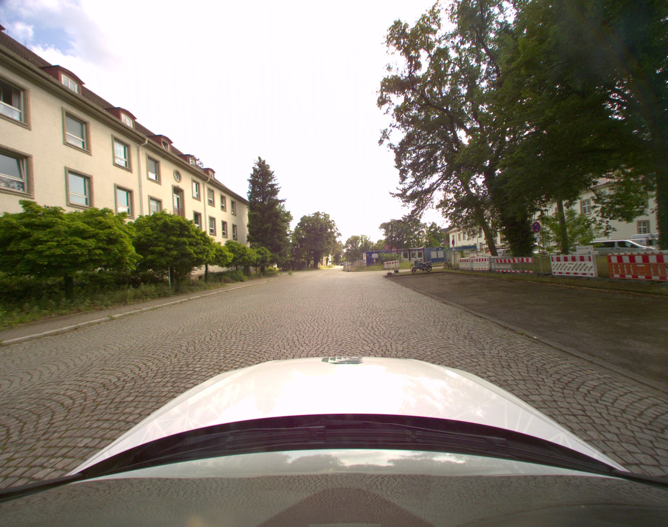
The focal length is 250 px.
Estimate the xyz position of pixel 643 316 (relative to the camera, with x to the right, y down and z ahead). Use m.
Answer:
(6.50, 1.15, 5.33)

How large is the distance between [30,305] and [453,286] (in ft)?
58.1

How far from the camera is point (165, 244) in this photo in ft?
47.9

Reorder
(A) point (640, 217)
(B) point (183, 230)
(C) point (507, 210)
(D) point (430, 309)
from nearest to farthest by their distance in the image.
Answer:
(D) point (430, 309), (B) point (183, 230), (C) point (507, 210), (A) point (640, 217)

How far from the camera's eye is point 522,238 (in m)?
19.1

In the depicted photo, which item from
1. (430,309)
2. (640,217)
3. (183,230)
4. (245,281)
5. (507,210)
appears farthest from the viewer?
(640,217)

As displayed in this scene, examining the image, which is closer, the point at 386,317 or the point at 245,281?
the point at 386,317

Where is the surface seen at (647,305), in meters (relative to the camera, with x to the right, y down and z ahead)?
(7.69, 1.06, 6.22)

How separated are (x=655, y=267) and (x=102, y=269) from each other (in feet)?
69.8

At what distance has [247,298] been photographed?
12077 mm

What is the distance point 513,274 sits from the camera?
1540cm

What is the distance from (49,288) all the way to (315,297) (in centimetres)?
1318

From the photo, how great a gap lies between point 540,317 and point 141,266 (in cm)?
1843

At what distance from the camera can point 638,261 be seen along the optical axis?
884cm

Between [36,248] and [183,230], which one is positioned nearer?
[36,248]

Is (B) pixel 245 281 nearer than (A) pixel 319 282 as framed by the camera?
No

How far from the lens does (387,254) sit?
39.6 meters

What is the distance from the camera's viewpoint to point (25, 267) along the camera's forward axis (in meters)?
8.83

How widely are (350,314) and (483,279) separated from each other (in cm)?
1111

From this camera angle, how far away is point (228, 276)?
25855 mm

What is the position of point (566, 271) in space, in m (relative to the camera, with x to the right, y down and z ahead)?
(10.83, 0.46, 11.88)

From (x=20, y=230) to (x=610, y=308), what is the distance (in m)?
18.1

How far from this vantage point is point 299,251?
237 ft
